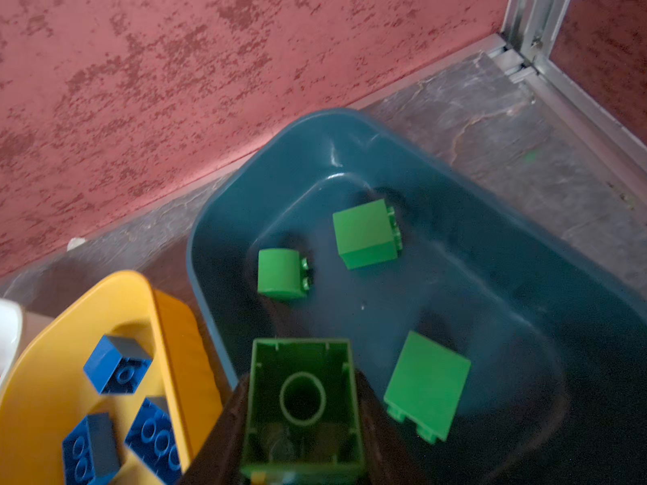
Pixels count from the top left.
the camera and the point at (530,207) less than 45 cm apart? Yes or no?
yes
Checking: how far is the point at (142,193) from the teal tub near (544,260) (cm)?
41.8 cm
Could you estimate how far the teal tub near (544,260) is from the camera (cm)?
13.7 cm
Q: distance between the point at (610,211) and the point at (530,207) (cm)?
3.9 cm
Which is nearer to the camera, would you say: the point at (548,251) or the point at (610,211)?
the point at (548,251)
